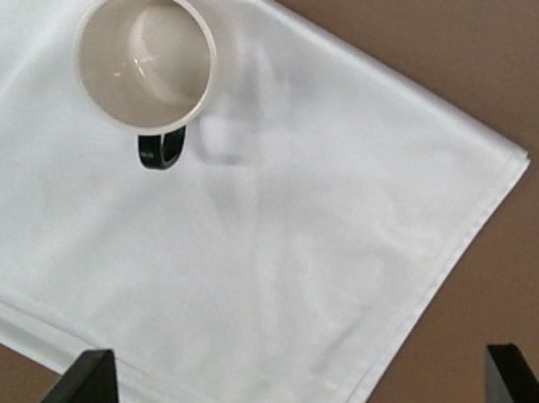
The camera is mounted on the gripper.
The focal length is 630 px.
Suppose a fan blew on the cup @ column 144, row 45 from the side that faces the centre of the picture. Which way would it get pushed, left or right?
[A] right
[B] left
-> [B] left
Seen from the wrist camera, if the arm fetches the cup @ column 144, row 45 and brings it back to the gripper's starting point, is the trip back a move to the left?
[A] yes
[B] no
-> [B] no
